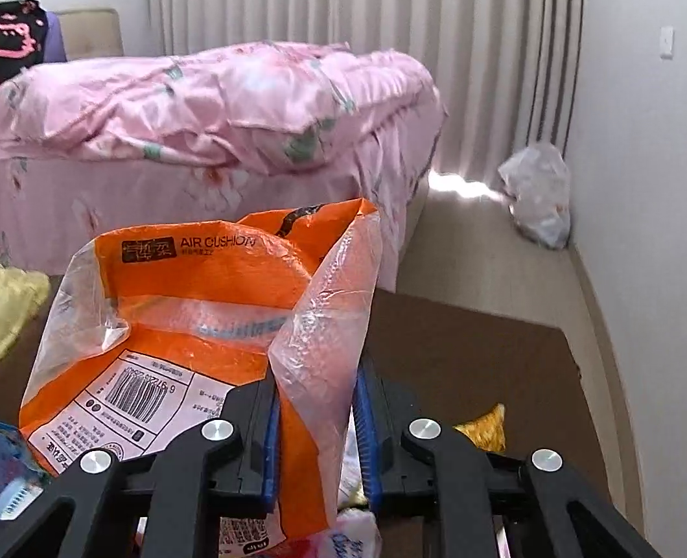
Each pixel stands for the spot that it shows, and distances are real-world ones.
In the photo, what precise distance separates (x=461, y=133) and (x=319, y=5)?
109.4 cm

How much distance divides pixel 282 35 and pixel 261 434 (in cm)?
246.7

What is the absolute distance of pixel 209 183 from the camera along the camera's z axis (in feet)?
1.69

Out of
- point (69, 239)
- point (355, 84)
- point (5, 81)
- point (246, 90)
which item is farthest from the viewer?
point (5, 81)

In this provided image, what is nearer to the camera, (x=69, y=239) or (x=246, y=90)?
(x=246, y=90)

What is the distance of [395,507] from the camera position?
0.219 ft

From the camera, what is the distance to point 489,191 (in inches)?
84.23

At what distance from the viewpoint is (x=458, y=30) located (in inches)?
69.19

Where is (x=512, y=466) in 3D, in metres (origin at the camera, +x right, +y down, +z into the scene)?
(0.036, 0.040, 0.073)

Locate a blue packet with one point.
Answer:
(0, 474)

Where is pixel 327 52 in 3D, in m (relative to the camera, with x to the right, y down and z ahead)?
(-0.059, -1.000, 1.579)

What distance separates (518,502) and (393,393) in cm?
4.1

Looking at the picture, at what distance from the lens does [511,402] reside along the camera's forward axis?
0.33 meters

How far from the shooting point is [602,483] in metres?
0.25

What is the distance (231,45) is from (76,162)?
2002 millimetres

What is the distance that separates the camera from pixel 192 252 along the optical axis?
15.9 cm

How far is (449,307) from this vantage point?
0.44m

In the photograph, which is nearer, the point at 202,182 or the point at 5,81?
the point at 202,182
